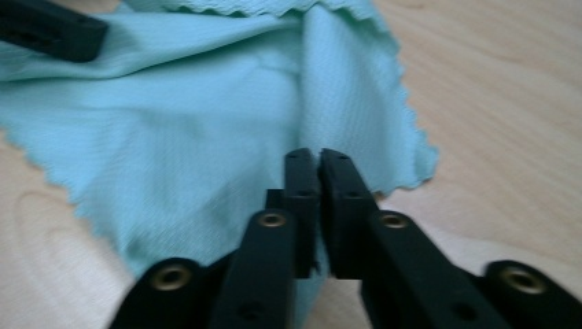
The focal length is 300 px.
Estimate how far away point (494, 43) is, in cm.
17.7
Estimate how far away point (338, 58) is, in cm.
13.4
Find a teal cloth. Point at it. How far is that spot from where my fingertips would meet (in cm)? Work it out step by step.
Where the fingertips would meet: at (314, 181), depth ≈ 11.2 cm
Teal cloth: at (225, 84), depth ≈ 14.3 cm
Ahead = object depth - fingertip depth = 14.3 - 11.2 = 3.1 cm
Right of the fingertips ≈ -4.0 cm
Down from the fingertips ≈ -4.5 cm
Straight-line distance = √(ahead² + right² + down²) = √(3.1² + (-4.0)² + (-4.5)²) = 6.8 cm
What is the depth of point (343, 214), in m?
0.075
